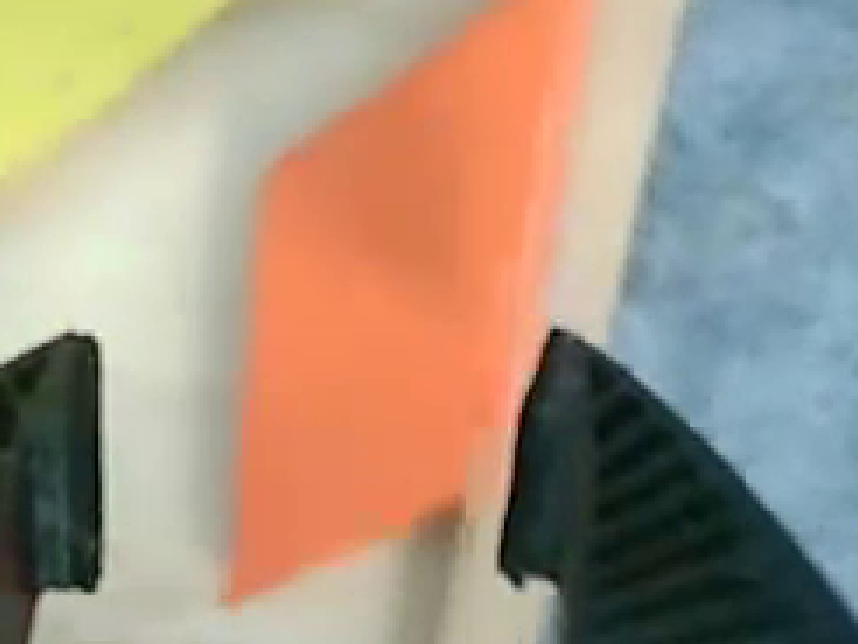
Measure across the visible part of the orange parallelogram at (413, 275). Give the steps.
Actual size ≈ 2.8 cm
Endpoints: (248, 249), (549, 297)
Size in pixels = √((549 − 248)² + (297 − 249)²) = 305 px
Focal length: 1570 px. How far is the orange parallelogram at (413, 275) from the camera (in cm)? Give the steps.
Distance = focal length × actual size / size in pixels = 1570 × 2.8 / 305 = 14.4 cm
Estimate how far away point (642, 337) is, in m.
0.153
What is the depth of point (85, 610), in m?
0.166
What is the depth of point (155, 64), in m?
0.146
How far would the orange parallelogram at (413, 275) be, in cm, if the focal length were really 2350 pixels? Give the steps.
Distance = focal length × actual size / size in pixels = 2350 × 2.8 / 305 = 21.6 cm
